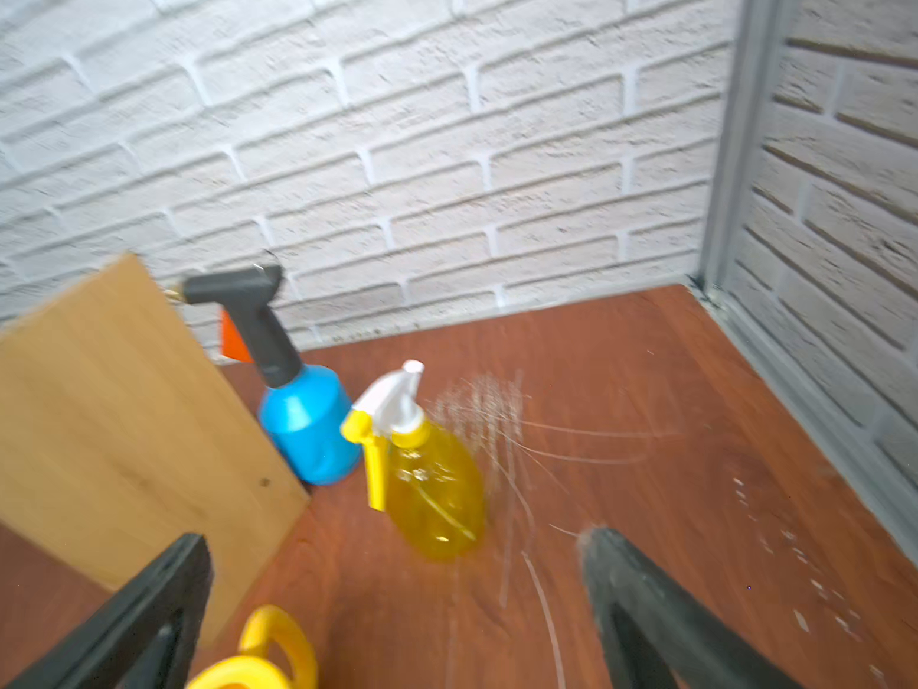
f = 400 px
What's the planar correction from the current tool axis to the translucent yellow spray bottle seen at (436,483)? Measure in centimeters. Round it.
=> 3 cm right; 16 cm down.
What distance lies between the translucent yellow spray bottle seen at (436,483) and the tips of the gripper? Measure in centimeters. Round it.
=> 23 cm.
